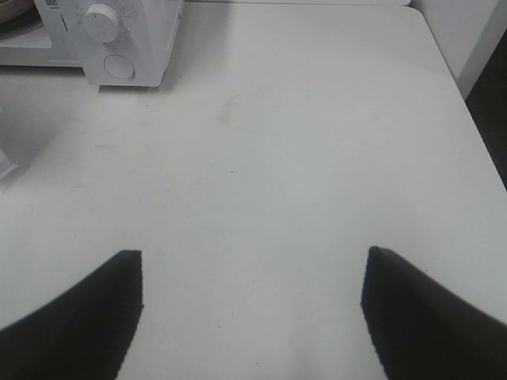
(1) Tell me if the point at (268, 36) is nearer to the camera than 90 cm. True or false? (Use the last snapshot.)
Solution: true
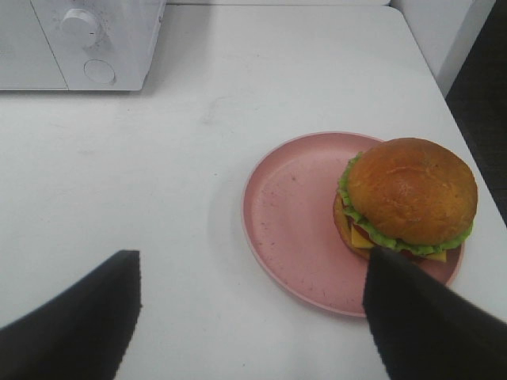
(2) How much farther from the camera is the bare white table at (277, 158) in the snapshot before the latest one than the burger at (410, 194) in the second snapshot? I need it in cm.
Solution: 15.5 cm
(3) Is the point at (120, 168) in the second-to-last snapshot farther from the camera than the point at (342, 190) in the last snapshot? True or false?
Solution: true
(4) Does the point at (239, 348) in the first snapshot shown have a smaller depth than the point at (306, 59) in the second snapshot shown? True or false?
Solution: true
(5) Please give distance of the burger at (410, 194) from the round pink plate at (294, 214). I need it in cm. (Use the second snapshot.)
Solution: approximately 12.9 cm
